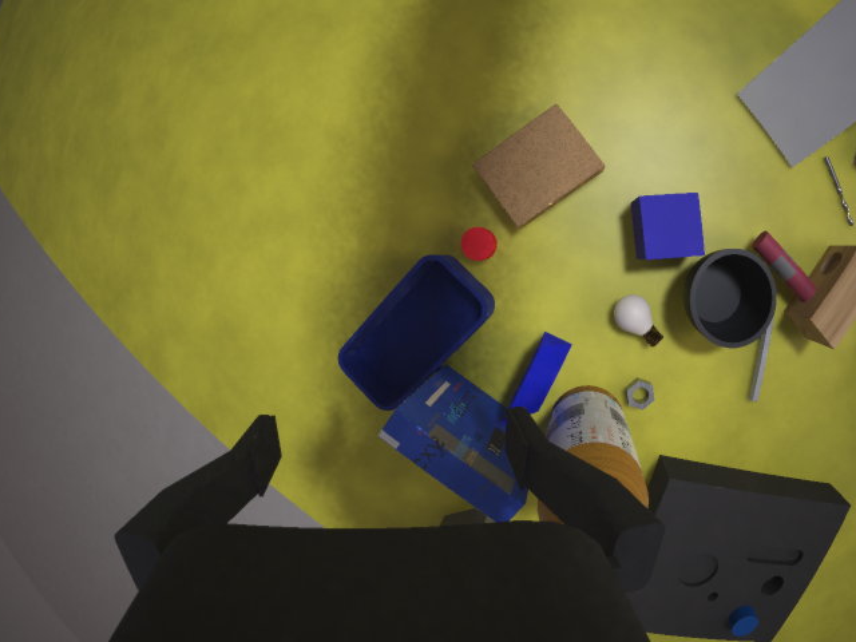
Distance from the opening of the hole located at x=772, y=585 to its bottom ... 1.7 centimeters
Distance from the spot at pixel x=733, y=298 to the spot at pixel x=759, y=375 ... 6.0 centimeters
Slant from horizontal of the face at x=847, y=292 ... 0°
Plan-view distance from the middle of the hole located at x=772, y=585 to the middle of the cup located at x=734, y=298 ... 24.1 centimeters
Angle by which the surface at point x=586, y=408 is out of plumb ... 0°
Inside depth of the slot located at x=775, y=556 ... 0.6 centimeters
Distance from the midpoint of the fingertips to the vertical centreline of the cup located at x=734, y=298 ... 18.5 centimeters
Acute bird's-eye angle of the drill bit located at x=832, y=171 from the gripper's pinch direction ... 66°
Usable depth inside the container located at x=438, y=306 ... 3.1 centimeters
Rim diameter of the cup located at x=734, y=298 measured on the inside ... 5.5 centimeters
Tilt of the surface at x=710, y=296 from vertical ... 90°
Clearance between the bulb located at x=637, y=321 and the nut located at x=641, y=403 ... 2.6 centimeters
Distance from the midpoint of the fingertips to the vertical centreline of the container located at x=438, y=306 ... 4.2 centimeters
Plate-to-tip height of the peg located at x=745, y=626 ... 1.4 centimeters
